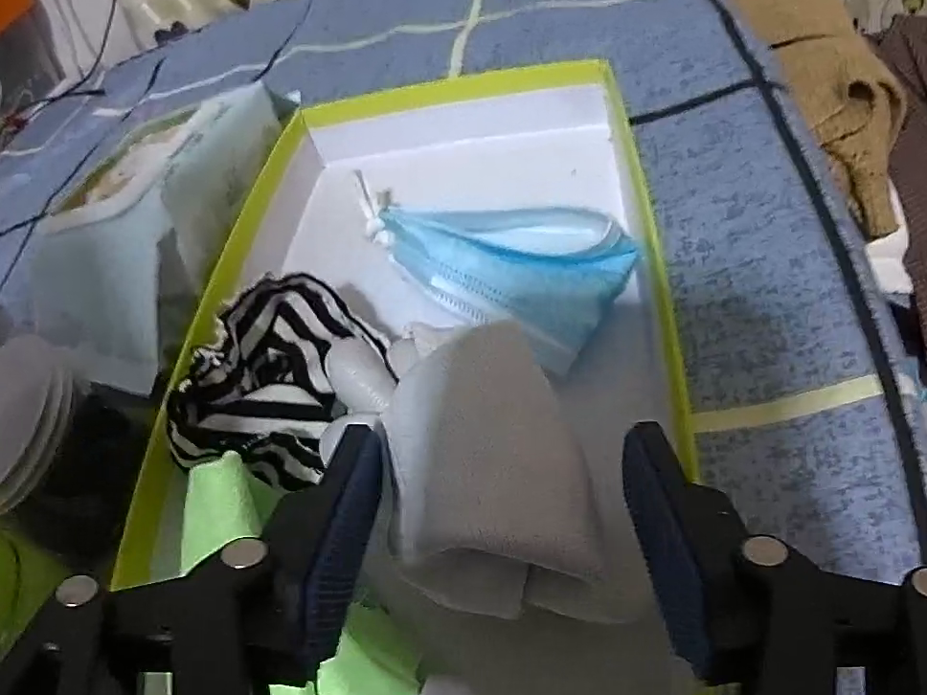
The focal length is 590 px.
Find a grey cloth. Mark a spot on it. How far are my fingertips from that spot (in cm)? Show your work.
Where the fingertips would meet: at (503, 448), depth ≈ 12.9 cm
Grey cloth: at (497, 527), depth ≈ 10.2 cm
Forward = object depth - fingertip depth = 10.2 - 12.9 = -2.7 cm
Right of the fingertips ≈ -0.1 cm
Down from the fingertips ≈ 0.8 cm
Distance = sqrt(forward^2 + right^2 + down^2) = sqrt((-2.7)^2 + (-0.1)^2 + 0.8^2) = 2.8 cm
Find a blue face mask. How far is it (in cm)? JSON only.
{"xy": [550, 268], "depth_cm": 17.9}
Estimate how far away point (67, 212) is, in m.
0.191
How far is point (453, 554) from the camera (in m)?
0.106
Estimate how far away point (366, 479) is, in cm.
10.3
